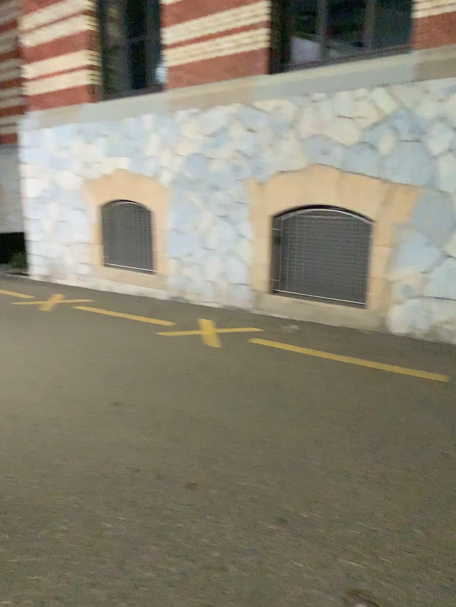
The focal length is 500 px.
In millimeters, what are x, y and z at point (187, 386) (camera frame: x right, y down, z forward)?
(-324, 737, 4141)

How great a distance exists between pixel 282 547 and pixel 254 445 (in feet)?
3.05

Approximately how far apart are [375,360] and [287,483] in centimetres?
216

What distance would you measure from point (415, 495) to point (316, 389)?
1466mm

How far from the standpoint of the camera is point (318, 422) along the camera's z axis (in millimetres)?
3453

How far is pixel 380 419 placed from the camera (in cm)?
346

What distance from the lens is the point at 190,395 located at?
395 cm

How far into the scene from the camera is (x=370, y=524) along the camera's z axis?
7.87 ft

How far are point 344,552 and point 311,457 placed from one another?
0.80m

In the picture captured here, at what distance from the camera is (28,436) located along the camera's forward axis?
339 cm

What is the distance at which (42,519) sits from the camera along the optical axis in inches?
99.5

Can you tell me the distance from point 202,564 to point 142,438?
123 cm

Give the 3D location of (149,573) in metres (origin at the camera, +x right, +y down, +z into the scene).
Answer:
(-0.33, 1.17, 2.13)

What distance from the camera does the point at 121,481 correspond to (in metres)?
2.82

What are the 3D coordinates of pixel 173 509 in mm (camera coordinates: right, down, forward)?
(-273, 1083, 2561)

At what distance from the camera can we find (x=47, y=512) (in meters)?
2.58

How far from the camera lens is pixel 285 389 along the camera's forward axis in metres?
4.03
